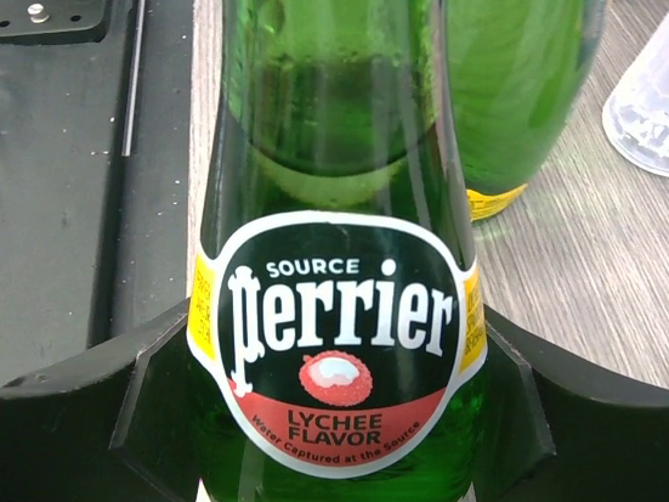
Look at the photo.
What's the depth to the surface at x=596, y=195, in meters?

About 0.226 meters.

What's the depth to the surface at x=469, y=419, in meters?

About 0.087 meters.

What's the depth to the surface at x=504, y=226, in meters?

About 0.218 meters.

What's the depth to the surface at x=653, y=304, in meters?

About 0.200 meters.

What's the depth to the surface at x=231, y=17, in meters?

About 0.072 meters.

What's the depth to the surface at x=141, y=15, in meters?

About 0.314 meters.

